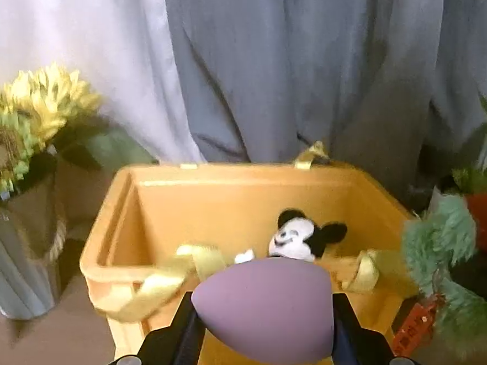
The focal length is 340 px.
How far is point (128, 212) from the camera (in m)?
0.311
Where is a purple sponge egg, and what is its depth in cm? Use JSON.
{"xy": [270, 309], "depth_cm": 10.0}
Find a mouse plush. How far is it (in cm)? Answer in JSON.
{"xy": [297, 237], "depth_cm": 36.0}
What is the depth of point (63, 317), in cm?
33.1
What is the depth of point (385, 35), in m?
0.323
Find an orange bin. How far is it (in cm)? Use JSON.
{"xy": [227, 207], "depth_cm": 38.9}
